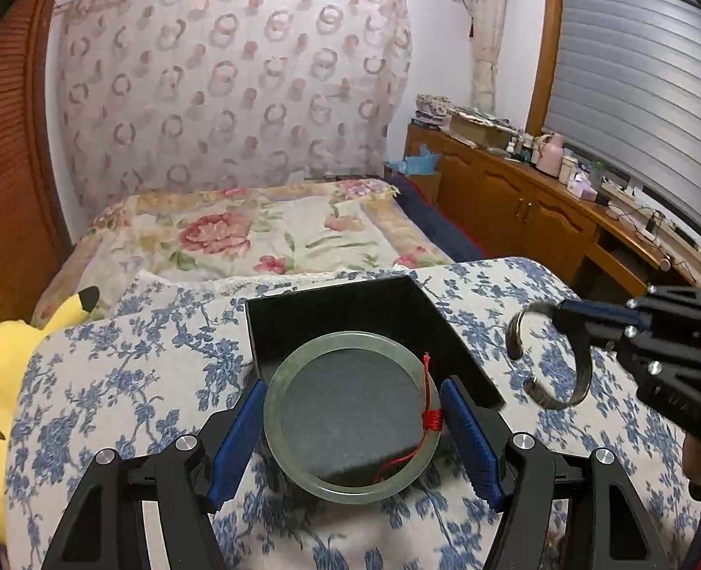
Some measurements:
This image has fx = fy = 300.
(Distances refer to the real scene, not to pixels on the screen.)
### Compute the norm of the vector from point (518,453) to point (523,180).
Around 154.1cm.

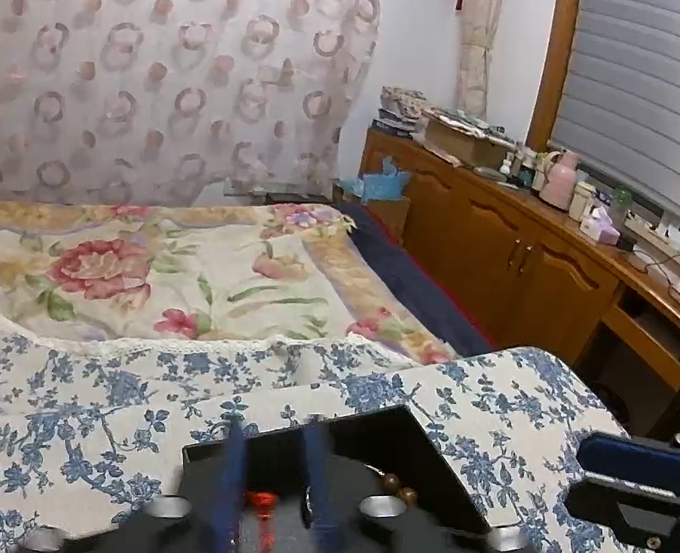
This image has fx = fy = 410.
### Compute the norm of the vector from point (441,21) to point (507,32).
Around 41.9cm.

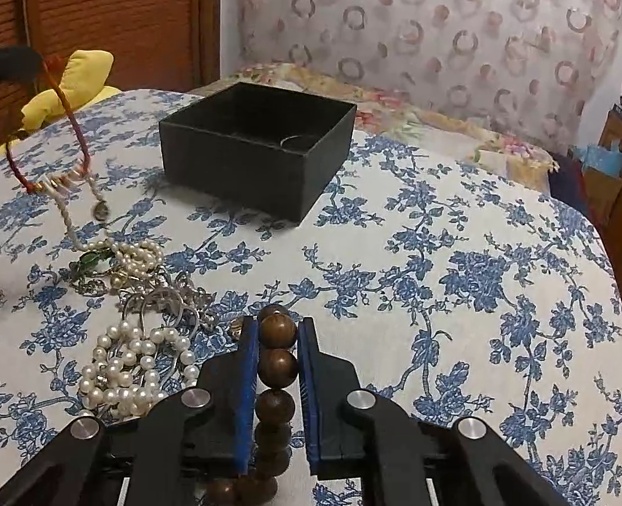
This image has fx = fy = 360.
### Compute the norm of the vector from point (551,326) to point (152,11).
Around 132.0cm.

